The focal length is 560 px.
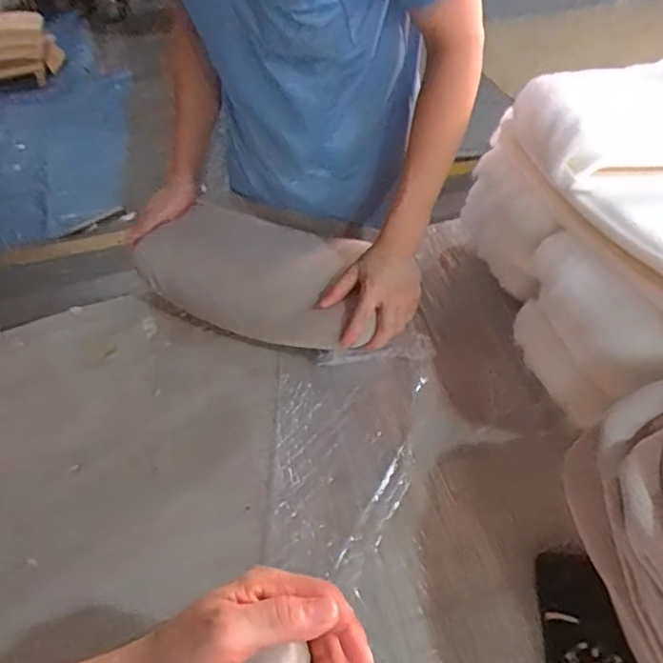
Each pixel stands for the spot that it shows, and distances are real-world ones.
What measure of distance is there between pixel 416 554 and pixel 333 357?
0.928 ft

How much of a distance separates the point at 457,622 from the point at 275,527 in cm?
20.4

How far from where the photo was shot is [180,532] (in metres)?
0.609

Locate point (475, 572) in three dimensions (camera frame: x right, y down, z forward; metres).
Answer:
(0.145, 0.242, 0.560)

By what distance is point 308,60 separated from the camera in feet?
2.303

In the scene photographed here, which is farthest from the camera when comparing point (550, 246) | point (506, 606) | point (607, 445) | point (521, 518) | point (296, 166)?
point (296, 166)

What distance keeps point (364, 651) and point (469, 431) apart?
0.375m

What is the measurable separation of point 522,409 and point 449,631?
0.282m

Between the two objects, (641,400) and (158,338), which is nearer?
(641,400)

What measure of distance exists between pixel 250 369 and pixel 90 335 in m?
0.266

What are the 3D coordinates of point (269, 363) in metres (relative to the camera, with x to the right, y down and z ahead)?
(-0.086, 0.044, 0.768)

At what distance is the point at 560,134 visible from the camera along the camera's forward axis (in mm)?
632

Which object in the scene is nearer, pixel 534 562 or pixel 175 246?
pixel 534 562

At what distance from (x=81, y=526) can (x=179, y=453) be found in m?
0.130

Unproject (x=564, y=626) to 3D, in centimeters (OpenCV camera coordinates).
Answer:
(21.3, 27.0, 51.0)

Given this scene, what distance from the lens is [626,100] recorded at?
66.3cm

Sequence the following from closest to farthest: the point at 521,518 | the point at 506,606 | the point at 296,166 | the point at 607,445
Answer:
the point at 607,445
the point at 506,606
the point at 521,518
the point at 296,166

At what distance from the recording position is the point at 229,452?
2.217ft

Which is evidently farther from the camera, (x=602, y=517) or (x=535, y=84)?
(x=535, y=84)

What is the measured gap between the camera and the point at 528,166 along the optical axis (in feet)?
2.259

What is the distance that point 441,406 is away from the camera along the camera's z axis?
2.286 feet

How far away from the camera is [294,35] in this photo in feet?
2.173

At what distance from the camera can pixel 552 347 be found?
0.653 metres
